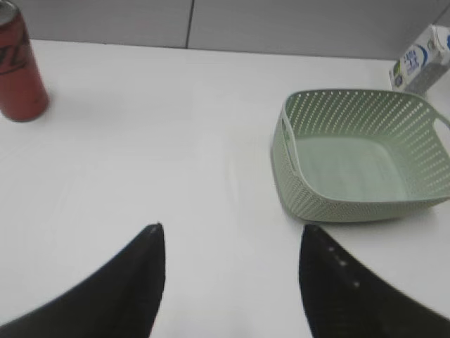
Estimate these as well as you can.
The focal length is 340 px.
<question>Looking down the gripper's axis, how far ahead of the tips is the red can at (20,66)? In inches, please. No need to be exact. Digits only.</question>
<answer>10</answer>
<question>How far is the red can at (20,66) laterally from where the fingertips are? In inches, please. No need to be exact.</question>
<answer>left by 8</answer>
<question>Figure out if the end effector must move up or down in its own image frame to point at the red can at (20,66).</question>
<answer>up</answer>
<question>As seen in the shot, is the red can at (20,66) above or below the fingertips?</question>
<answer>above</answer>
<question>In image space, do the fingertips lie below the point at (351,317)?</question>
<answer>no</answer>
